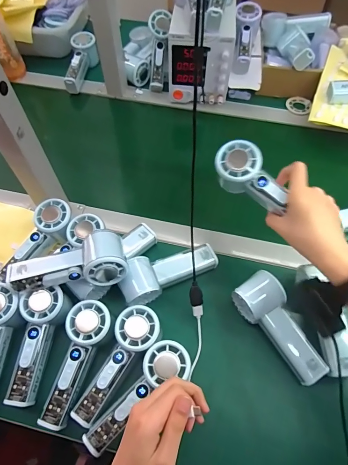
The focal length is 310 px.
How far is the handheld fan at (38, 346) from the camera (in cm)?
41.3
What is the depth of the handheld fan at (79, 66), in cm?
73.2
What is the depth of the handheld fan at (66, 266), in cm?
41.7
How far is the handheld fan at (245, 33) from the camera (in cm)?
66.8
